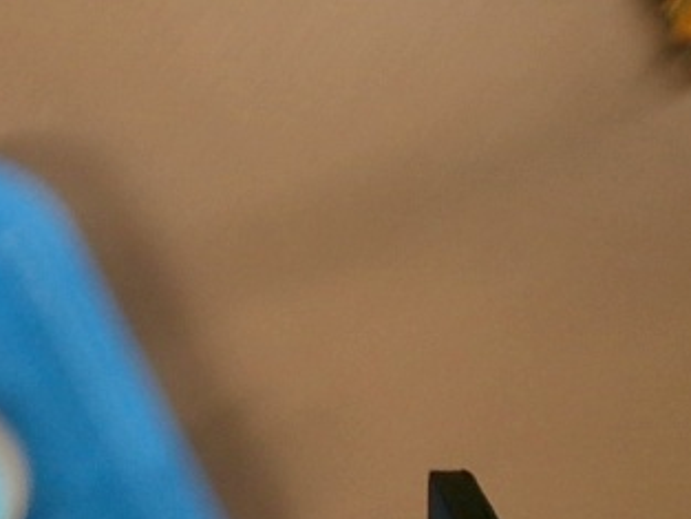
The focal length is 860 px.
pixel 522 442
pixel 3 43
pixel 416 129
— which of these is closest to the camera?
pixel 3 43

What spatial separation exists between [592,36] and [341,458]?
16.7 centimetres

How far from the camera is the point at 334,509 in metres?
0.304

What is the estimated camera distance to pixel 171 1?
26.2cm

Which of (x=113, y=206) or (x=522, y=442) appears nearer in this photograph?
(x=113, y=206)

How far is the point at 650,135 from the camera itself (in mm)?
305

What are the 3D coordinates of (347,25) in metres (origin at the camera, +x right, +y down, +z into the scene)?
(0.001, -0.077, 0.276)

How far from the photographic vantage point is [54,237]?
23.7 centimetres

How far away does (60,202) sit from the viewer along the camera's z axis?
26.5 cm

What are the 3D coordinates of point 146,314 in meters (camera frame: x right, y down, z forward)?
(-0.065, 0.018, 0.278)

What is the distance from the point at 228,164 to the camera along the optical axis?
0.903 feet

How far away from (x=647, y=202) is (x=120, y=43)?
188mm

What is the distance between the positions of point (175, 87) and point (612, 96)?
0.148 m

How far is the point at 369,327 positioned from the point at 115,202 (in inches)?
3.74

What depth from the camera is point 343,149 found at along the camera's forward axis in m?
0.283

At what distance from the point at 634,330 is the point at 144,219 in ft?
0.573

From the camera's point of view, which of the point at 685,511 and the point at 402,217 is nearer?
the point at 402,217

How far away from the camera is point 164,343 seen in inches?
11.06

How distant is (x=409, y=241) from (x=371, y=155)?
32mm

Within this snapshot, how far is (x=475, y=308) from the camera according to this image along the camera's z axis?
0.992ft

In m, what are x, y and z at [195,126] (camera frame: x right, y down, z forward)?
(-0.049, -0.043, 0.271)

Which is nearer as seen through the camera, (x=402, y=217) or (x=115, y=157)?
(x=115, y=157)

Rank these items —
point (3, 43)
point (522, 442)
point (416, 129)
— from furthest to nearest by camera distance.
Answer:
point (522, 442)
point (416, 129)
point (3, 43)
